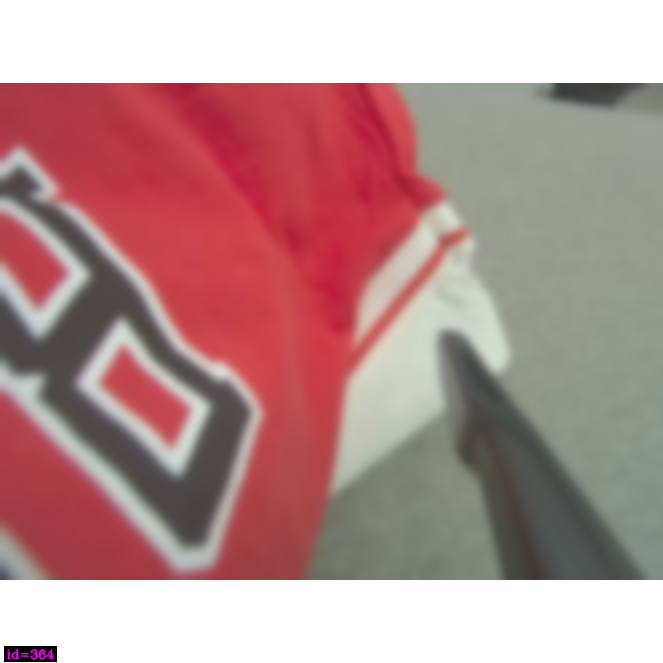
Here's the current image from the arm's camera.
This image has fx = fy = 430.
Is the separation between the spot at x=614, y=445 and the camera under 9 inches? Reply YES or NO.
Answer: YES
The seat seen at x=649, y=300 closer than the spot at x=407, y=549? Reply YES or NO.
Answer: NO
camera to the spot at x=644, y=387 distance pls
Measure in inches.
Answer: 7.3 inches
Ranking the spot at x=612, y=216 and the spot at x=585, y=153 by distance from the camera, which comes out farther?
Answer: The spot at x=585, y=153
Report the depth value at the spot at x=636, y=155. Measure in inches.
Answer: 13.7 inches
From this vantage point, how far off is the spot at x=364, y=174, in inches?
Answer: 4.9 inches
